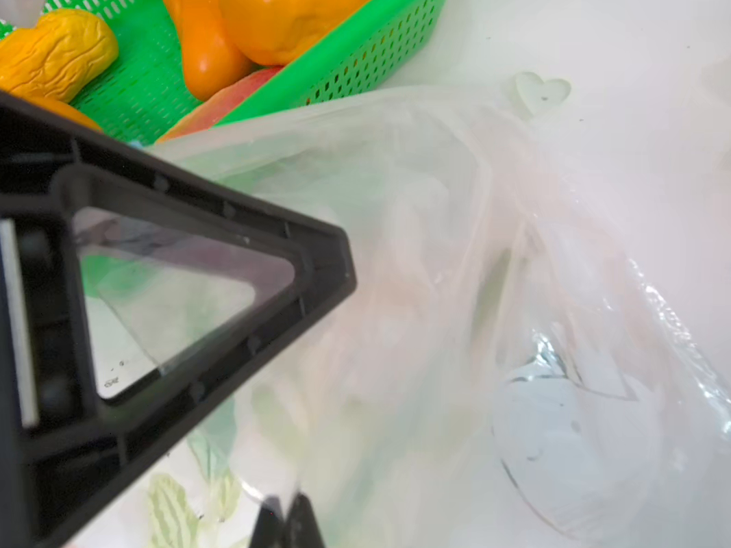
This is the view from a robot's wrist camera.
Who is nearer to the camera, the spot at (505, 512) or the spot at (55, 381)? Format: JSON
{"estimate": "spot at (55, 381)"}

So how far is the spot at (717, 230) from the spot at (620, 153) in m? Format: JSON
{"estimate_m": 0.061}

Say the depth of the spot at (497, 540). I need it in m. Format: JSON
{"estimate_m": 0.228}

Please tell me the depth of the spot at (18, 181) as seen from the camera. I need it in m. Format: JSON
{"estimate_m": 0.064}

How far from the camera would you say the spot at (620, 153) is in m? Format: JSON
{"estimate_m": 0.305}

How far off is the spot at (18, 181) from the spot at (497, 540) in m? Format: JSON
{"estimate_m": 0.235}

